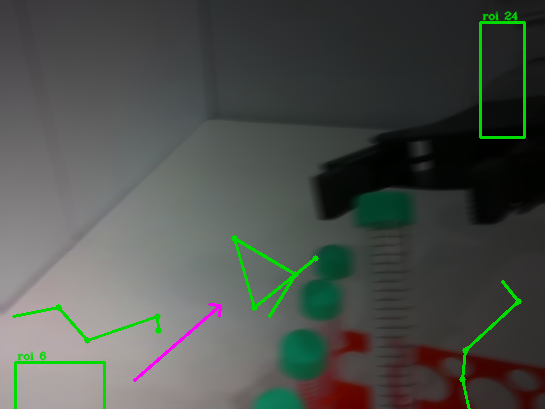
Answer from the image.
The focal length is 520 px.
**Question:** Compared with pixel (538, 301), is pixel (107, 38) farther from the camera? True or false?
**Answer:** True.

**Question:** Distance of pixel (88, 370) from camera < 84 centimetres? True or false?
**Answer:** True.

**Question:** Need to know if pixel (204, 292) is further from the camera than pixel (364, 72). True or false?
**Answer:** False.

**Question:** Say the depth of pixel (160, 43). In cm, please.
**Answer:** Roughly 63.8 centimetres.

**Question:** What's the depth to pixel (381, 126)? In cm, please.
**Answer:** Roughly 78.4 centimetres.

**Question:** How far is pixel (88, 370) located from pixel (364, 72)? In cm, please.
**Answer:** Roughly 55.3 centimetres.

